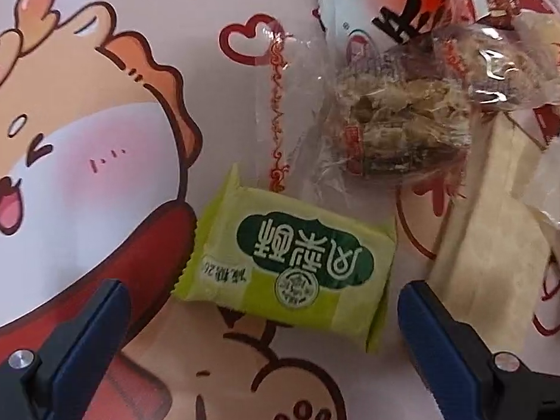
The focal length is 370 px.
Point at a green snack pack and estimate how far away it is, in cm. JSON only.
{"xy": [274, 256], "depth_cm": 11.1}
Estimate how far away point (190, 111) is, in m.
0.14
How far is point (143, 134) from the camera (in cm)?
13.7
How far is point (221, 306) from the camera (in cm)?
12.2
